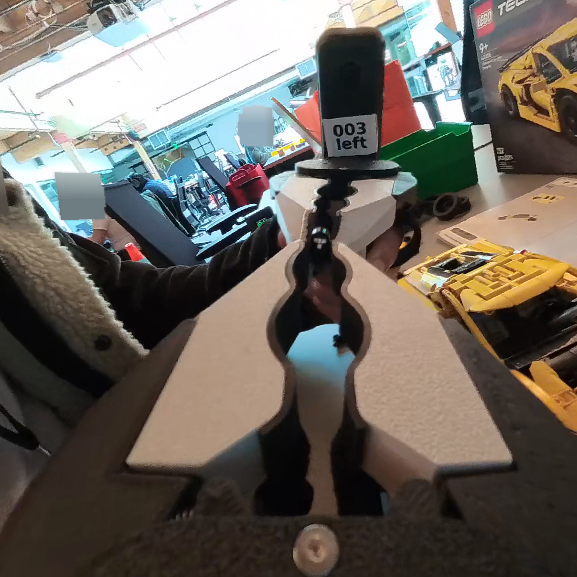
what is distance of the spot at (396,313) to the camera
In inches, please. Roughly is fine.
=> The spot at (396,313) appears at a camera distance of 4 inches.
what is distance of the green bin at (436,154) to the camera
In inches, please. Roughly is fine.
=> The green bin at (436,154) appears at a camera distance of 25 inches.
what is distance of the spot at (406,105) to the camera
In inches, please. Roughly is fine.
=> The spot at (406,105) appears at a camera distance of 46 inches.
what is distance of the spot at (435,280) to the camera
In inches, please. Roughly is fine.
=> The spot at (435,280) appears at a camera distance of 12 inches.
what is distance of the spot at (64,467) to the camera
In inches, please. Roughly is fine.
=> The spot at (64,467) appears at a camera distance of 3 inches.
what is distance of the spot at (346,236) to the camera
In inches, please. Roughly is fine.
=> The spot at (346,236) appears at a camera distance of 6 inches.
